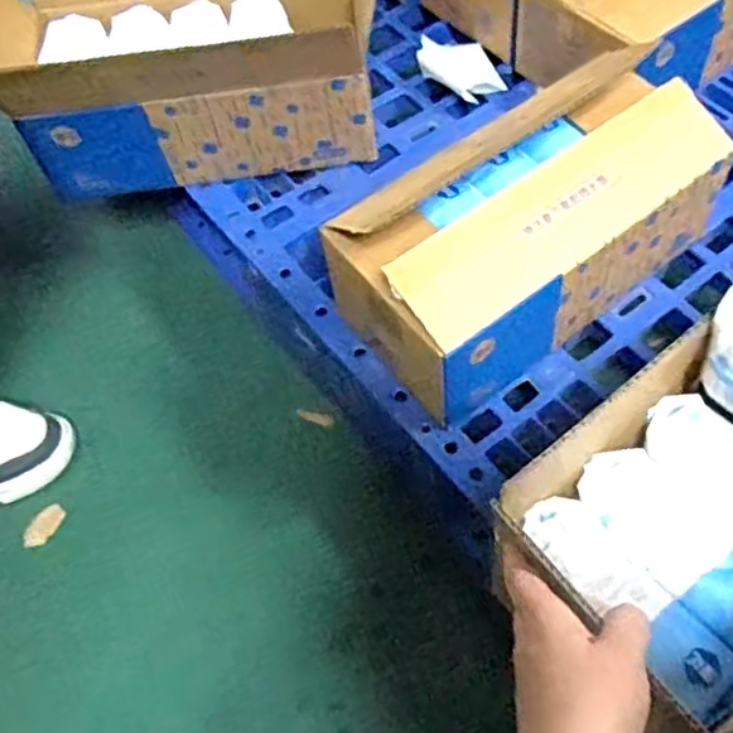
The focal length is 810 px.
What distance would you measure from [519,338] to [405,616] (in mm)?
288

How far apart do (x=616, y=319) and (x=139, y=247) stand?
21.09 inches

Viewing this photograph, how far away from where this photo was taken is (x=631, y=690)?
36.3cm

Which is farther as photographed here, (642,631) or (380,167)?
(380,167)

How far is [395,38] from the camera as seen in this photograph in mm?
968

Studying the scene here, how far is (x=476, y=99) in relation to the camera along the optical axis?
34.04 inches

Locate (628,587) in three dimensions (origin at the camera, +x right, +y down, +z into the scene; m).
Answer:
(0.162, 0.136, 0.490)

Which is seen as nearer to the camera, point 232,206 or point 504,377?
point 504,377

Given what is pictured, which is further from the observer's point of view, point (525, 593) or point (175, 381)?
point (175, 381)

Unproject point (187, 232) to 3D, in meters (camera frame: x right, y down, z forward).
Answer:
(-0.204, -0.154, 0.936)

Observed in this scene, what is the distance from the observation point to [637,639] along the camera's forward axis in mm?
380

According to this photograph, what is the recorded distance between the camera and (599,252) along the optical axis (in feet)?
2.076

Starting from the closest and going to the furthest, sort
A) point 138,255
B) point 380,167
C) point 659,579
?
1. point 659,579
2. point 380,167
3. point 138,255

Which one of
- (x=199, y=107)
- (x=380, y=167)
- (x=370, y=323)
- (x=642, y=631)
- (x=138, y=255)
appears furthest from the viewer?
(x=138, y=255)

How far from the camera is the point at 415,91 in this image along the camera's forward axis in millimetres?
903

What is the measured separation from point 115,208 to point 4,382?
221 mm

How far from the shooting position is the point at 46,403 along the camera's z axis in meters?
0.879

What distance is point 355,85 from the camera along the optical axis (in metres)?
0.765

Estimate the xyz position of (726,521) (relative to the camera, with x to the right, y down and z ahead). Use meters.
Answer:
(0.239, 0.103, 0.521)

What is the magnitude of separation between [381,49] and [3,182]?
0.449m

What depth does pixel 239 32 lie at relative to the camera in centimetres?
84.6

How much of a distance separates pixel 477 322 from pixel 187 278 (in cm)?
44.9
